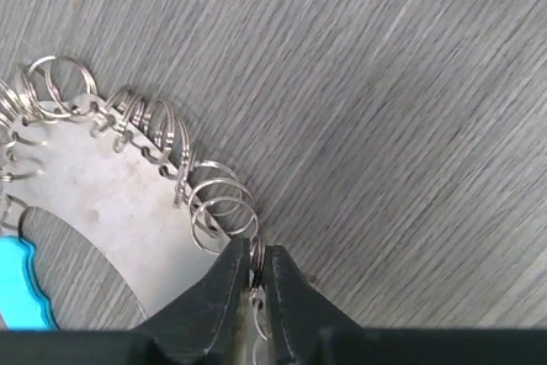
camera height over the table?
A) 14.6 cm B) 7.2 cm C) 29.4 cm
A)
